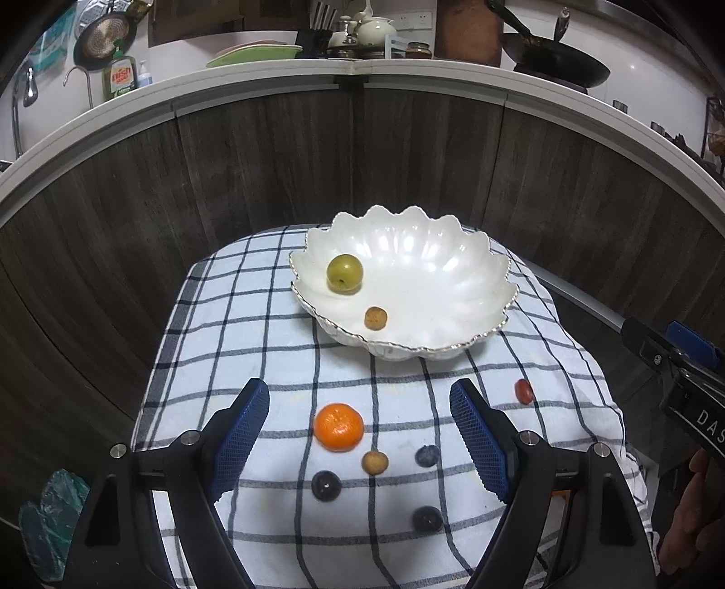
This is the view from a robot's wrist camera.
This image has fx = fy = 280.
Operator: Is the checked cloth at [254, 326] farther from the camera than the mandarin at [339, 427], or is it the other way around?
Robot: The checked cloth lies farther out.
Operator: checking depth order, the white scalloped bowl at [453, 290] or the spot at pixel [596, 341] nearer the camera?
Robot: The white scalloped bowl at [453, 290].
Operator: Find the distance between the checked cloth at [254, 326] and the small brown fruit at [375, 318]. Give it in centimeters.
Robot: approx 16 cm
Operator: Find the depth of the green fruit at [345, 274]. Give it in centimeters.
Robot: I'd say 36 cm.
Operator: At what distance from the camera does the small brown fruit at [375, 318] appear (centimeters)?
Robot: 32 cm, roughly.
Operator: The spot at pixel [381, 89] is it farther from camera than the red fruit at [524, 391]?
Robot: Yep
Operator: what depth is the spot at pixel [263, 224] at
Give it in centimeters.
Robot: Close to 59 cm.
